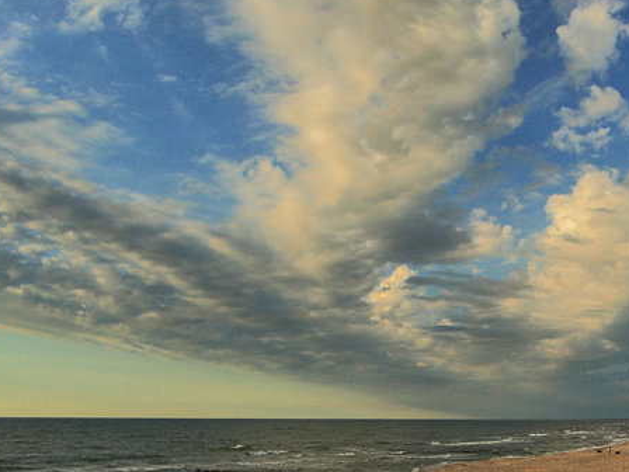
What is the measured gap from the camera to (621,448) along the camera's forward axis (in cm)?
6388

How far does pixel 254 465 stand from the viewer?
191 ft

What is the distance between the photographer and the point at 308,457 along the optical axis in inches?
2631

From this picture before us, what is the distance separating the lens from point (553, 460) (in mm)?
52577

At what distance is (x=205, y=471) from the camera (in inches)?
2077

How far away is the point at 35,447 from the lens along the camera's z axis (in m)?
80.3
